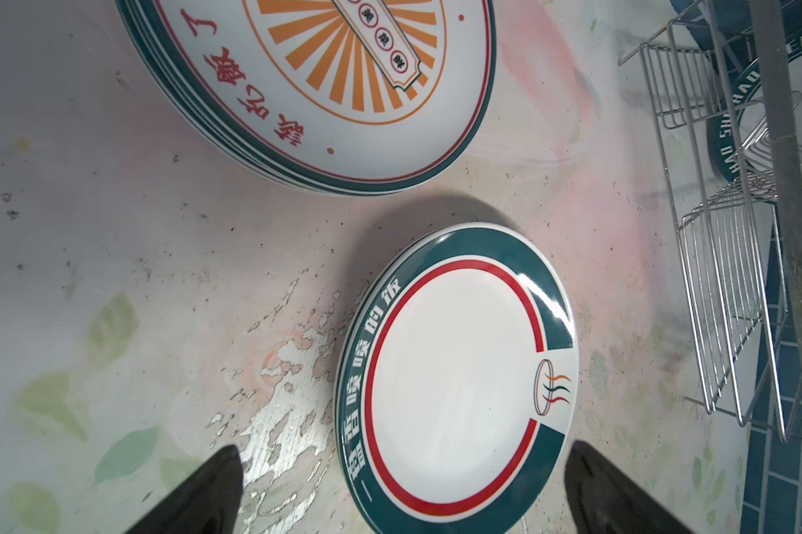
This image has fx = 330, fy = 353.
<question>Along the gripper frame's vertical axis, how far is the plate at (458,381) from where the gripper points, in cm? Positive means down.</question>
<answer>9.3</answer>
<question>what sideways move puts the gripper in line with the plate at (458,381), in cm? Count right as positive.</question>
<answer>4.4</answer>
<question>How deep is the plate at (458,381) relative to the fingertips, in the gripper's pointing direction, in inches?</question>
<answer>4.8</answer>
